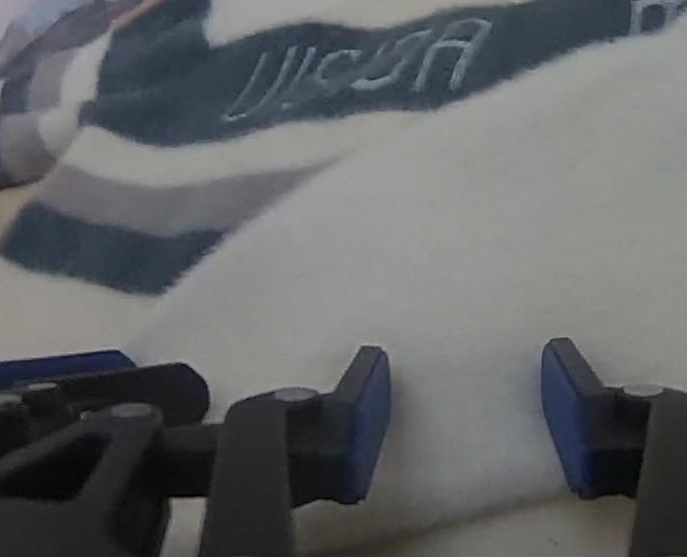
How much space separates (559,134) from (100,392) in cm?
13.9

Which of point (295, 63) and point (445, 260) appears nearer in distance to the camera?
point (445, 260)

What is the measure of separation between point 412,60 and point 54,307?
6.97 inches

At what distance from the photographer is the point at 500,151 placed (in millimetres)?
203

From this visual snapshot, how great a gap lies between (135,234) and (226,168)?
0.150 feet

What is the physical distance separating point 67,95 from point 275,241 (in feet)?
1.00

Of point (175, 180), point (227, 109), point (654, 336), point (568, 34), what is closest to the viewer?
point (654, 336)

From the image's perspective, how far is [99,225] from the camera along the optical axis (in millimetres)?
304

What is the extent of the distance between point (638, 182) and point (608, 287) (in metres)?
0.04

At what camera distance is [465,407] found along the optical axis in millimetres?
145

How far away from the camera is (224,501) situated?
74 mm

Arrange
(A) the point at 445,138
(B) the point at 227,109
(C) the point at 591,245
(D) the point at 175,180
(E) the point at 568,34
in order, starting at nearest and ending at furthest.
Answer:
(C) the point at 591,245 → (A) the point at 445,138 → (E) the point at 568,34 → (D) the point at 175,180 → (B) the point at 227,109

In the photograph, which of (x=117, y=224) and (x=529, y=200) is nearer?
(x=529, y=200)

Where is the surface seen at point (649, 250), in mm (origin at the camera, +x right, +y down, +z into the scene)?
(70, -6, 158)

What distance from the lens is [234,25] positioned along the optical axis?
412 millimetres

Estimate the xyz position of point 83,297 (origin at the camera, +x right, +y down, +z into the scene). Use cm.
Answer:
(-10.1, 0.9, 27.2)

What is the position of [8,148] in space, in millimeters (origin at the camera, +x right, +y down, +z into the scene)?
(-203, -71, 405)

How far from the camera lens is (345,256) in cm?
20.5

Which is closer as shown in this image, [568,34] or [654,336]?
[654,336]

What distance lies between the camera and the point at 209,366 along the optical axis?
190 millimetres

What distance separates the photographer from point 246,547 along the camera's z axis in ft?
0.22

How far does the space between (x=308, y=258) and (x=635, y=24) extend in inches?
6.36

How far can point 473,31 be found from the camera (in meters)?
0.30
